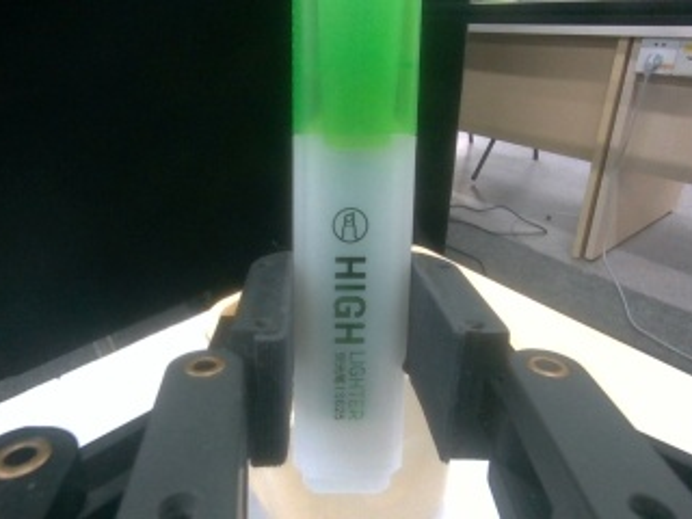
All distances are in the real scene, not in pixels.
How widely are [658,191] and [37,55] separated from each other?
6.413ft

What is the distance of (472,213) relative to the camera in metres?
2.060

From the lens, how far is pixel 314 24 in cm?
8.4

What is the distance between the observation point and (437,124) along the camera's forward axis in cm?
126.3

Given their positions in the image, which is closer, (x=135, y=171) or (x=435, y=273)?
(x=435, y=273)

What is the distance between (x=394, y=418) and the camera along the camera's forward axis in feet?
0.340

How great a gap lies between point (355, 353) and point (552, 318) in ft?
1.128

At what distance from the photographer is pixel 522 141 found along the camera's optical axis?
1.764m

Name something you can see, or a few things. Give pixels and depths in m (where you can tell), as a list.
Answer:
- cup (349,498)
- green highlighter (353,217): 0.091 m

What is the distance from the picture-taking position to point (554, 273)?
165.2cm

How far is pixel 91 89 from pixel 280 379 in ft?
2.451

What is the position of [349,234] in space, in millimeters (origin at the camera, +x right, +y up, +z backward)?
(0, 5, -91)

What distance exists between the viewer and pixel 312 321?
9.5cm

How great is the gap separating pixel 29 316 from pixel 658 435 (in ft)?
2.580

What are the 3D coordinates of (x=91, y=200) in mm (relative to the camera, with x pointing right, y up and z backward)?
(-401, 94, -709)

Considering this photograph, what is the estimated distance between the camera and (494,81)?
175.7 centimetres

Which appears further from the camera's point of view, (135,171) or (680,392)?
(135,171)

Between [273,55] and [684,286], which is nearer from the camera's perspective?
[273,55]
